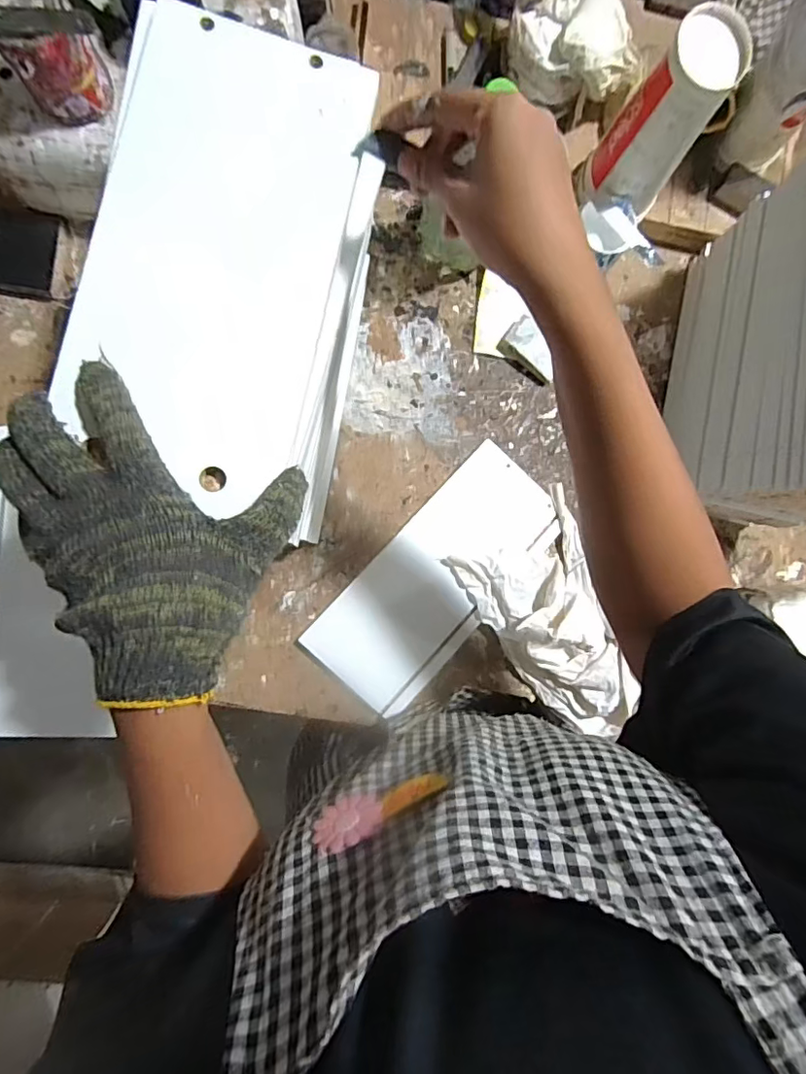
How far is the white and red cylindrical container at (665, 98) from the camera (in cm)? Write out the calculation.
Edge pixels: (732, 6), (598, 204)
Real size ≈ 21.0 cm
Size in the image = √((732 − 598)² + (204 − 6)²) = 239 px
Focal length ≈ 540 px
Distance from the camera = focal length × real size ÷ size in the image = 540 × 21.0 ÷ 239 = 47.4 cm
